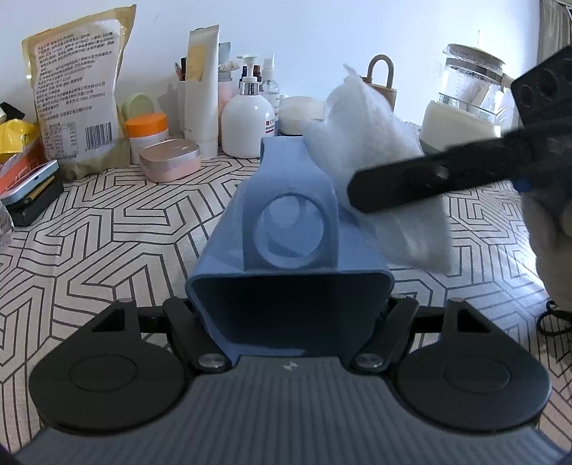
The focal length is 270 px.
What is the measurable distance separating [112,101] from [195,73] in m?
0.110

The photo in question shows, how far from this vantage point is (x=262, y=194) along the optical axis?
7.3 cm

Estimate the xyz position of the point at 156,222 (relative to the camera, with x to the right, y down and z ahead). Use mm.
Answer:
(-118, -1, 219)

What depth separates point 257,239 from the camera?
0.069 m

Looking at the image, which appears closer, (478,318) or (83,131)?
(478,318)

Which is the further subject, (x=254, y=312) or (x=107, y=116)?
(x=107, y=116)

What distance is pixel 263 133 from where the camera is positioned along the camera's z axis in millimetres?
333

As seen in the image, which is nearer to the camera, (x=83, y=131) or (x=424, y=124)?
(x=83, y=131)

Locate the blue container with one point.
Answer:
[286,229]

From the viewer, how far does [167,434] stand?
35 millimetres

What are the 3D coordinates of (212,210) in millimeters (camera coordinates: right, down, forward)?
(-70, -12, 239)

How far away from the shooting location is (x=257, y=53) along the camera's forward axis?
0.429 metres

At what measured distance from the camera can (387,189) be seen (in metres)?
0.107

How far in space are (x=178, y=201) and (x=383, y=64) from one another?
538 mm

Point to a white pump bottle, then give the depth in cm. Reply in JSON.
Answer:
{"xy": [247, 125], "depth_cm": 32.1}

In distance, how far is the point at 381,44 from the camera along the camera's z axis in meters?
0.526

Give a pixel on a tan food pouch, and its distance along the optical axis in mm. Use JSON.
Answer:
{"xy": [77, 104], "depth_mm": 225}

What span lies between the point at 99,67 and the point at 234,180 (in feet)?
0.757

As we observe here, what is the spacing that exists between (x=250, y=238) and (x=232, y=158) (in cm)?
29.6

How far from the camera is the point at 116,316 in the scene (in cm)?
7.6
